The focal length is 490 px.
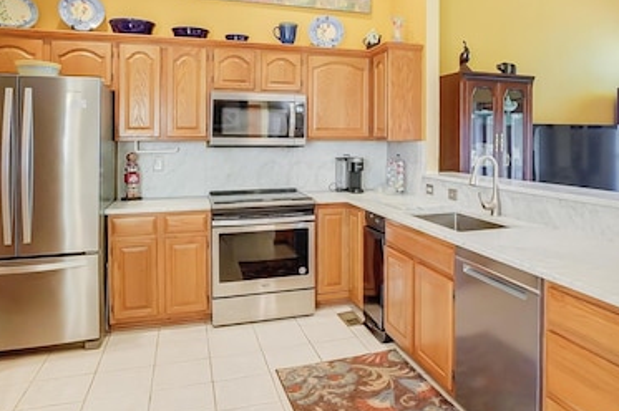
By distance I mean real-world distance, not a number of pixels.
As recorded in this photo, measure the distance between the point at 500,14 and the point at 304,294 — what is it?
11.3 ft

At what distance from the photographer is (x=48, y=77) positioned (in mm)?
3246

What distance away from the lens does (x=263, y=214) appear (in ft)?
12.5

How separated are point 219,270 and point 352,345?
113 cm

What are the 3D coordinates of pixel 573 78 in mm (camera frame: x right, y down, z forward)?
(2907, -1398, 5086)

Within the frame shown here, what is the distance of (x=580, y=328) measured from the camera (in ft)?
5.43

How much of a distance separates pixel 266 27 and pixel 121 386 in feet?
10.0

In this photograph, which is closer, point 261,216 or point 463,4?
point 261,216

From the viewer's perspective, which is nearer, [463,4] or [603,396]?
[603,396]

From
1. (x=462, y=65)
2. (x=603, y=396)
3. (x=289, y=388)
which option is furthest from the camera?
(x=462, y=65)

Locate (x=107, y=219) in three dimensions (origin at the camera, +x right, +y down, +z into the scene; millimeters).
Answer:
(-1400, 86, 3652)

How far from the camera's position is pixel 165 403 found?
279 cm

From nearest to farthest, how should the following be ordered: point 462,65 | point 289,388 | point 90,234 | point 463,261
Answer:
point 463,261 → point 289,388 → point 90,234 → point 462,65

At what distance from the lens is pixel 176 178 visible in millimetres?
4341

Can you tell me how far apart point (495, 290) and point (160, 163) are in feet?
10.1

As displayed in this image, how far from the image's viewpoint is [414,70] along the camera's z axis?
403 cm

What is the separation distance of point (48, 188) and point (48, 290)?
0.66 meters

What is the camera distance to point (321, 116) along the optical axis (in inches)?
167

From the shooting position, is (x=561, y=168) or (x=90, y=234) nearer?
(x=90, y=234)

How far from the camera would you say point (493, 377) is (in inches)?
85.4

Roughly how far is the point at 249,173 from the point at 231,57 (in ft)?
3.37

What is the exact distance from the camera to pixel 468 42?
4750 mm

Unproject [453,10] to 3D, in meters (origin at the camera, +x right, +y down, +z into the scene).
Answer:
(1.44, -1.95, 4.69)
